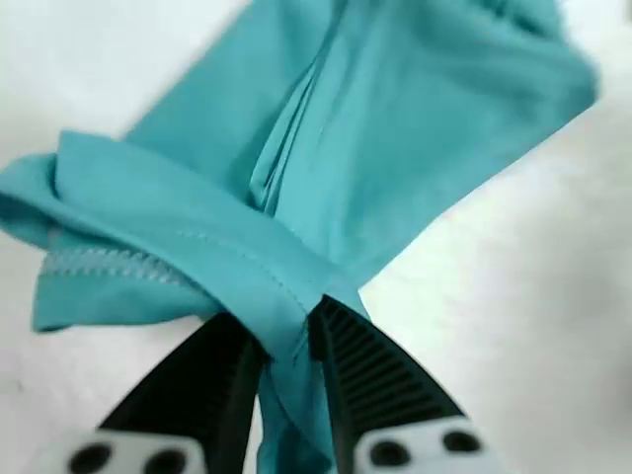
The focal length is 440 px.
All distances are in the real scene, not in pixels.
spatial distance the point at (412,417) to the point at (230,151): 0.15 m
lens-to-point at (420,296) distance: 0.22 m
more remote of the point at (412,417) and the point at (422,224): The point at (422,224)
